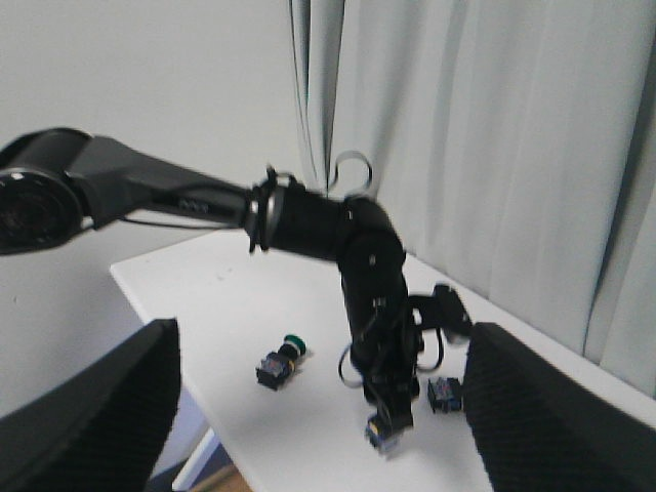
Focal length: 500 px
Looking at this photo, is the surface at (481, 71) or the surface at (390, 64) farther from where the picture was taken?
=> the surface at (390, 64)
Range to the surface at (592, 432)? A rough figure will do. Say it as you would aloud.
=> seven centimetres
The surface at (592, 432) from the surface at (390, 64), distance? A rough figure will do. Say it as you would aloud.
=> eighty-two centimetres
